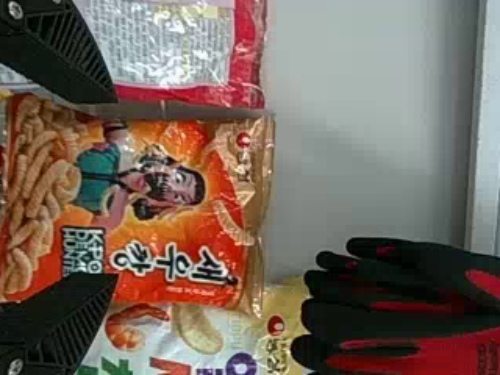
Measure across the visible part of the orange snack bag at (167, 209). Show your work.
Actual size ≈ 20.3 cm
Opposite edges: (4, 196), (263, 218)
Size in pixels = √((263 - 4)² + (218 - 196)²) = 260 px
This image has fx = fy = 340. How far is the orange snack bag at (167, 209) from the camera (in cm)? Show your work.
Distance = focal length · actual size / size in pixels = 340 · 20.3 / 260 = 26.5 cm
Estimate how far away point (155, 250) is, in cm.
26.9
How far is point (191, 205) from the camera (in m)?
0.27
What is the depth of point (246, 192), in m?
0.28
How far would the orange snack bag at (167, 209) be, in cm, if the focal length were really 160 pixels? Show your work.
Distance = focal length · actual size / size in pixels = 160 · 20.3 / 260 = 12.5 cm
